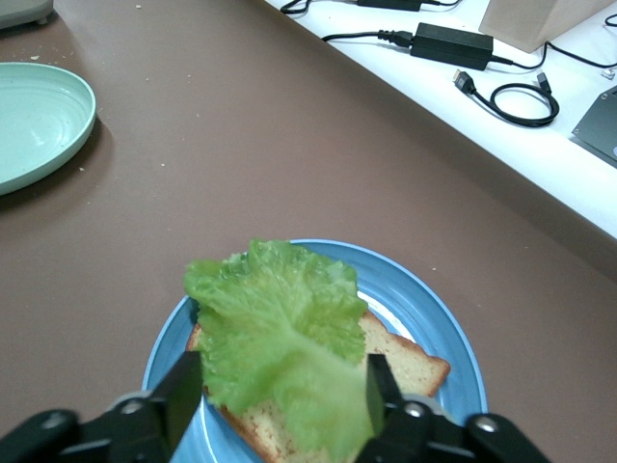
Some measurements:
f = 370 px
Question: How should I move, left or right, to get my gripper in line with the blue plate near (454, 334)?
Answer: right

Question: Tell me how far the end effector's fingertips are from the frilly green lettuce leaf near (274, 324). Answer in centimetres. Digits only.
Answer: 4.6

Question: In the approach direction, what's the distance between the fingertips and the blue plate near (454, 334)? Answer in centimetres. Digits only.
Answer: 7.3

